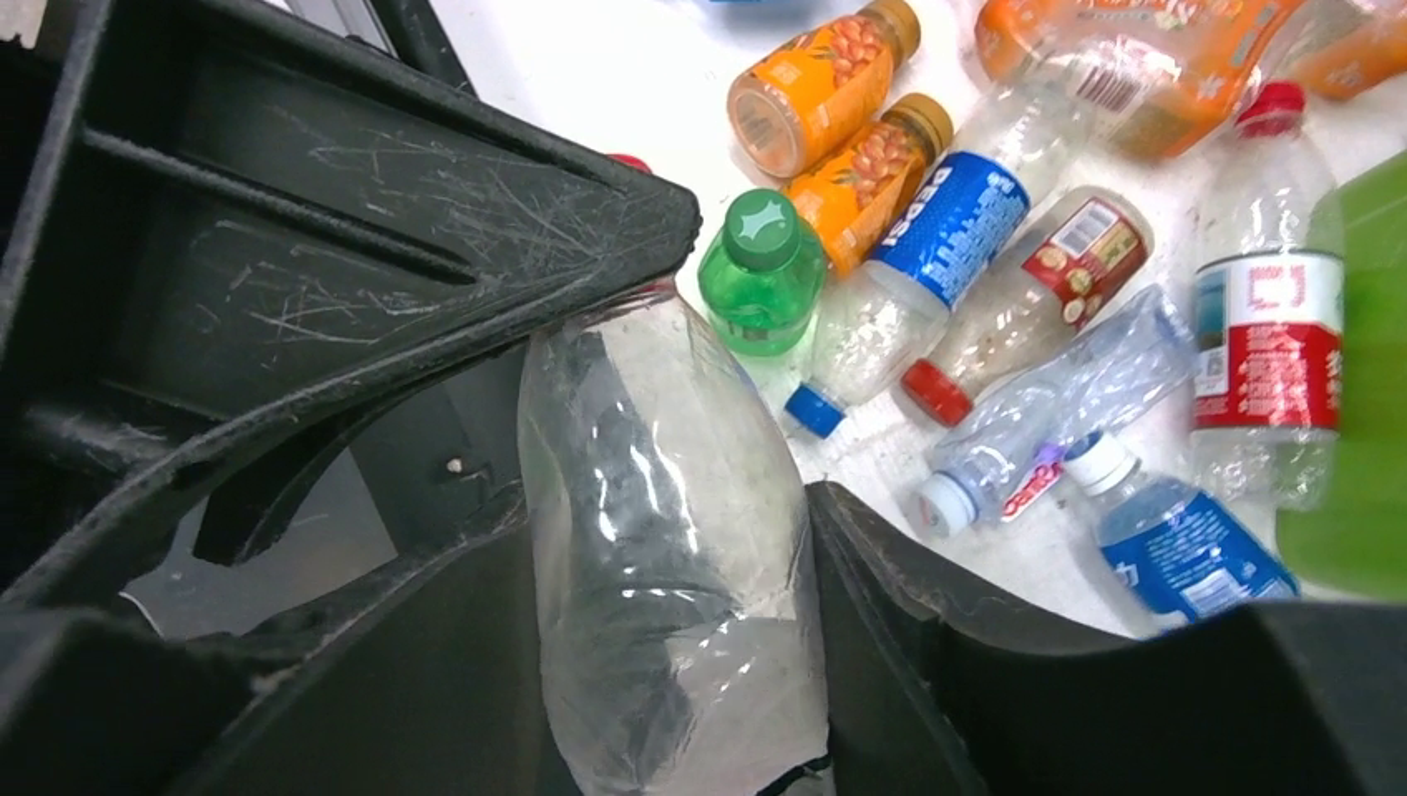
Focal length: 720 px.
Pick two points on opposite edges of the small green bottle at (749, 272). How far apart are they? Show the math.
Physical size ≈ 5.6 cm
Edges: (703, 258), (819, 294)
Size in pixels = √((819 - 703)² + (294 - 258)²) = 121 px
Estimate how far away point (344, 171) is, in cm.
10.4
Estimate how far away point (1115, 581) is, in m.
0.406
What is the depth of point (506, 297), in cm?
10.8
